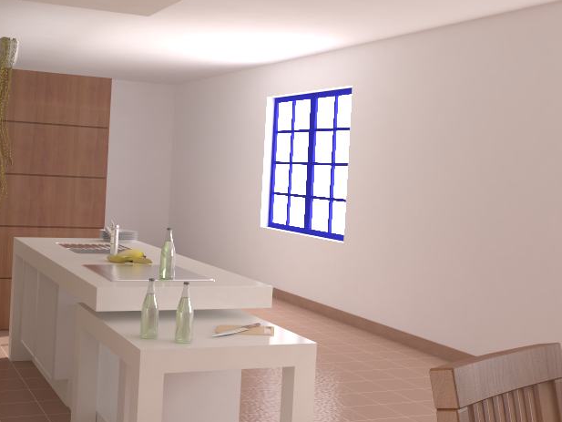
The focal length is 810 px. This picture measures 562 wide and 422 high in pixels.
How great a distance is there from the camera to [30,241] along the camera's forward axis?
4.98m

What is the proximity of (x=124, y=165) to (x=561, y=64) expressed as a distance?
23.7 ft

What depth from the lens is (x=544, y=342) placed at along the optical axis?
5.33 meters

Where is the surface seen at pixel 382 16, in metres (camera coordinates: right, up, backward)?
(0.74, 1.43, -5.96)

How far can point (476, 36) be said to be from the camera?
5929mm

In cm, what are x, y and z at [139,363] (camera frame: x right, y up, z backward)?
(-51, -55, -293)

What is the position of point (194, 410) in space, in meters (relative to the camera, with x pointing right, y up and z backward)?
(-0.38, -0.87, -3.56)

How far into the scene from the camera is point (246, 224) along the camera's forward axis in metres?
9.28

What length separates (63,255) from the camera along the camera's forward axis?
4.37m

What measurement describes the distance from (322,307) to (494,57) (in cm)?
299

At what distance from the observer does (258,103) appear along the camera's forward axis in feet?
29.8

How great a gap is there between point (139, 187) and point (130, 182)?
151 millimetres

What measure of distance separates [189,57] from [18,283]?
408 centimetres

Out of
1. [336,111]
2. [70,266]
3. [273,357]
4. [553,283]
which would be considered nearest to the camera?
[273,357]

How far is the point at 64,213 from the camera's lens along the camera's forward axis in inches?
245

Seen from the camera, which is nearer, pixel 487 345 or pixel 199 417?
pixel 199 417

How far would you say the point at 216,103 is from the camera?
400 inches

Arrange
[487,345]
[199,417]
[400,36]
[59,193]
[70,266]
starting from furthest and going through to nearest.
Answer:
[400,36] → [59,193] → [487,345] → [70,266] → [199,417]

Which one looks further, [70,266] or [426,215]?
[426,215]

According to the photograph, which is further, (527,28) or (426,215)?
(426,215)

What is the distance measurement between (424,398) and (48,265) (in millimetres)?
2389

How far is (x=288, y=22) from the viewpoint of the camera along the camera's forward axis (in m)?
6.31

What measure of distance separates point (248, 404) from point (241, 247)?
189 inches
